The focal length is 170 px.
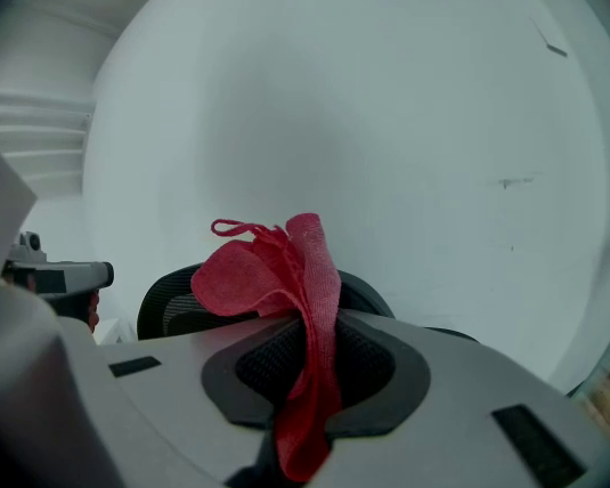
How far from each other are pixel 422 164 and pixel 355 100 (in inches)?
4.80

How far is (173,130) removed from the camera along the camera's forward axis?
0.937 ft

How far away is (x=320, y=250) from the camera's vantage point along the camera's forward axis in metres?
0.10

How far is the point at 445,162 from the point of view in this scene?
0.522 feet

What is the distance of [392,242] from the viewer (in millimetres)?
209

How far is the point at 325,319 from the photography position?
9.4 cm

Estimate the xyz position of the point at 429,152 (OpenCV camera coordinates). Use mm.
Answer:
(153, -112, 163)

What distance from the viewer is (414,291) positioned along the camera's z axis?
0.709ft

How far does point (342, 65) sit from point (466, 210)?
0.865 ft

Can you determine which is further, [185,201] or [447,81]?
[185,201]

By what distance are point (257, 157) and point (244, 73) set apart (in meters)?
0.16

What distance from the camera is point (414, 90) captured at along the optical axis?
0.14m

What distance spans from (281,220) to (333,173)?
101 millimetres

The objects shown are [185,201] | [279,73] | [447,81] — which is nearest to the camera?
[447,81]

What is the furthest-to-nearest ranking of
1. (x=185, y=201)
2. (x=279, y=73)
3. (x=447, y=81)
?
1. (x=185, y=201)
2. (x=279, y=73)
3. (x=447, y=81)

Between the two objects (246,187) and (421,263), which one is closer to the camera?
(421,263)

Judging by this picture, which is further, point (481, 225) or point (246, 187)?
point (246, 187)

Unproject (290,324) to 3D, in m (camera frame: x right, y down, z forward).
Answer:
(-0.008, 0.043, 0.089)

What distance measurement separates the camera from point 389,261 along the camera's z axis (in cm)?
21.7

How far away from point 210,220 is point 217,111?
0.20 meters

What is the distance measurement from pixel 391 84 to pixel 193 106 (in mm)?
365

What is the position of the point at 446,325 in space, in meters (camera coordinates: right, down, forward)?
(0.217, 0.136, 0.210)

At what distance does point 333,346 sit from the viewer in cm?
9.7
